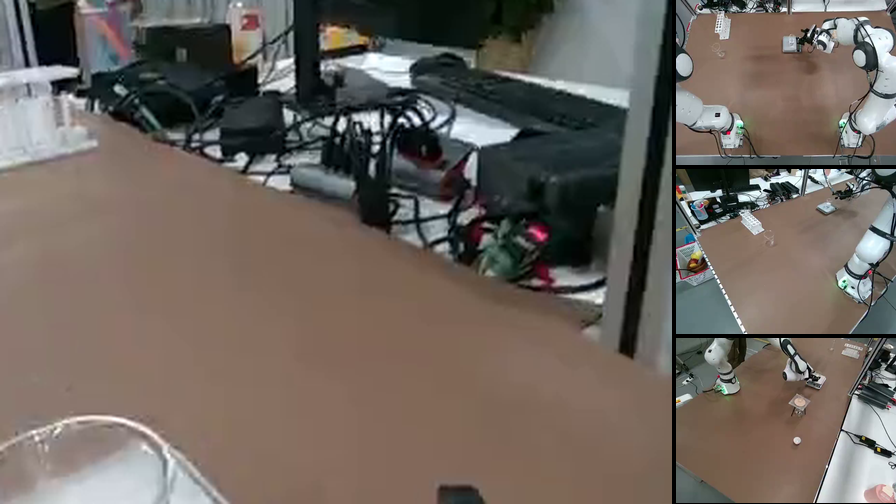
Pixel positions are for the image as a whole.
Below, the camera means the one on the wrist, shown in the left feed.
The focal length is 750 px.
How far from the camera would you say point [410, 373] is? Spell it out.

Four hundred forty-six millimetres

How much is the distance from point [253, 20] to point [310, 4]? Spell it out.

Three hundred thirteen millimetres

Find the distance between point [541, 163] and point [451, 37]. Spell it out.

Three hundred ninety-seven millimetres

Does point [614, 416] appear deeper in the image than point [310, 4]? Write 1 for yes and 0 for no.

0

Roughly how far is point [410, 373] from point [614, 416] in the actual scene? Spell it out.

One hundred ten millimetres

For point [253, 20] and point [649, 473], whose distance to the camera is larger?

Point [253, 20]

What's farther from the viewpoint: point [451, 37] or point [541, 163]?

Point [451, 37]

